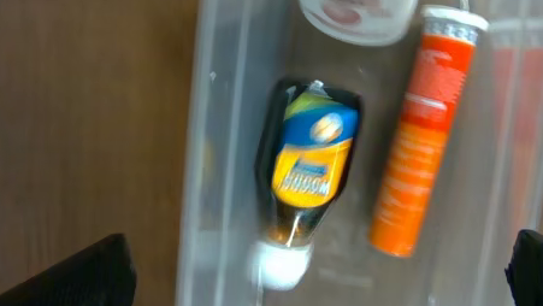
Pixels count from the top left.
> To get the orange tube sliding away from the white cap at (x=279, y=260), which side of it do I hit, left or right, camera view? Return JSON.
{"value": "left"}
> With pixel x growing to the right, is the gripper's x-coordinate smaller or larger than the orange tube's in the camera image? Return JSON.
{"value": "smaller"}
